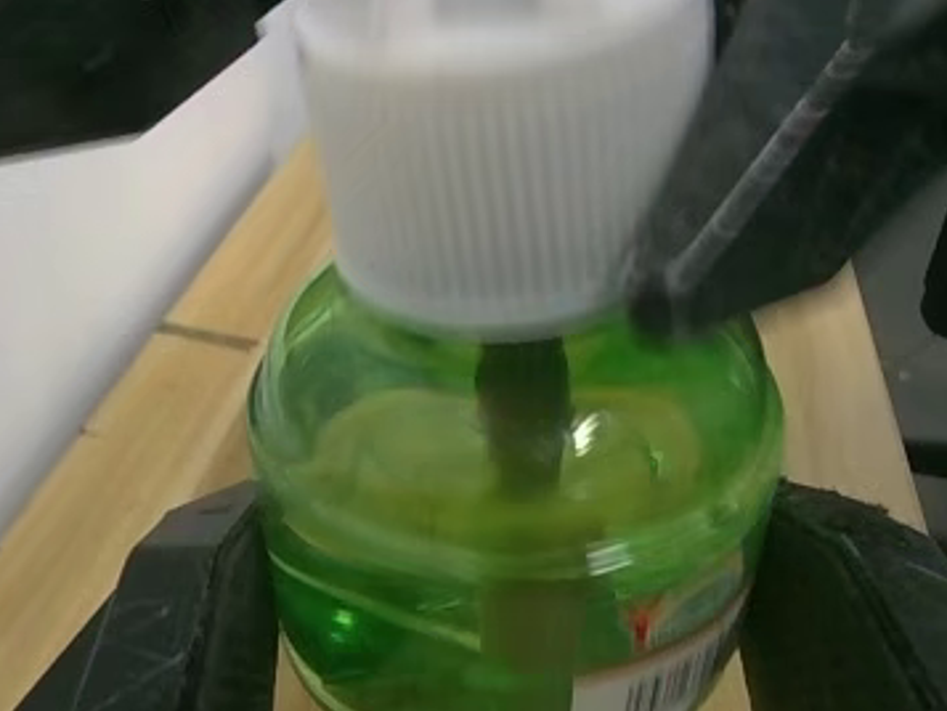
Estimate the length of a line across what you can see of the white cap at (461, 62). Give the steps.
Actual size ≈ 2.4 cm
Opposite edges: (301, 62), (709, 62)
Size in pixels = 709 - 301 = 408 px
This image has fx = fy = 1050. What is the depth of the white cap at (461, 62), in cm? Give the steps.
Distance = focal length · actual size / size in pixels = 1050 · 2.4 / 408 = 6.2 cm
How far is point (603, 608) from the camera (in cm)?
7.7
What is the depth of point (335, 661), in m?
0.08
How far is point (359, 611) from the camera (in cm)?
7.9
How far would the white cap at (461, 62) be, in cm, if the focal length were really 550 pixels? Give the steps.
Distance = focal length · actual size / size in pixels = 550 · 2.4 / 408 = 3.2 cm
